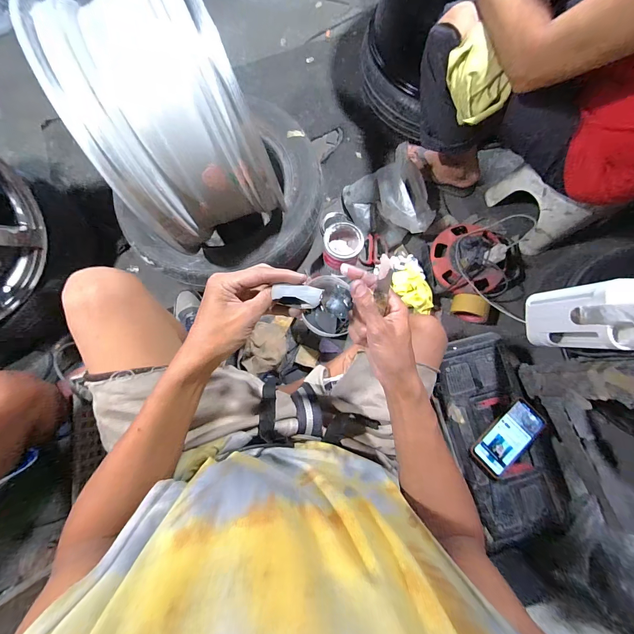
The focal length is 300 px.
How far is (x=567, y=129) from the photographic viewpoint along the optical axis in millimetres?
580

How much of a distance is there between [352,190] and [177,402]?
0.801 m

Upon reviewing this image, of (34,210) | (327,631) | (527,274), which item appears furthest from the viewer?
(527,274)

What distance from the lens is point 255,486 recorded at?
29.3 centimetres

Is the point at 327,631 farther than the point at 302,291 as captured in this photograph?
No

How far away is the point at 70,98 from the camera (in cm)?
42.2

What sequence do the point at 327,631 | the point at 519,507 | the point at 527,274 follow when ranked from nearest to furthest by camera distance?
the point at 327,631
the point at 519,507
the point at 527,274

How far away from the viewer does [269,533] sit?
245 millimetres

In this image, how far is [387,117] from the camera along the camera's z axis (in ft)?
3.052

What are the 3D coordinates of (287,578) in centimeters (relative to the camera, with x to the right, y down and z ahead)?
(-2.1, 18.5, 21.4)

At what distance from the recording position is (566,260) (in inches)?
34.82

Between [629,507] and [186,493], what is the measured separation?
109.1cm

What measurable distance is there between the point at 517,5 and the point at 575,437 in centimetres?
76.8

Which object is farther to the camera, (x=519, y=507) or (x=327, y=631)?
(x=519, y=507)

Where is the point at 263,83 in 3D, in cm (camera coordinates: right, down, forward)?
(-19.5, -85.1, 110.4)

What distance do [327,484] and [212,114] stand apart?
54.4 cm

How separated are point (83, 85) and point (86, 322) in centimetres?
33.9

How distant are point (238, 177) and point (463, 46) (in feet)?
1.495

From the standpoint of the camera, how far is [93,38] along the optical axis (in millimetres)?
428

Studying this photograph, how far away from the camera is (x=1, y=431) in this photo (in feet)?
1.516

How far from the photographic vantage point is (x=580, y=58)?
43.0 cm

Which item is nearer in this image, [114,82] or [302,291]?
[302,291]

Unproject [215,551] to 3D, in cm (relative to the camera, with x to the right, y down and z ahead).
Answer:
(-7.7, 17.8, 23.0)
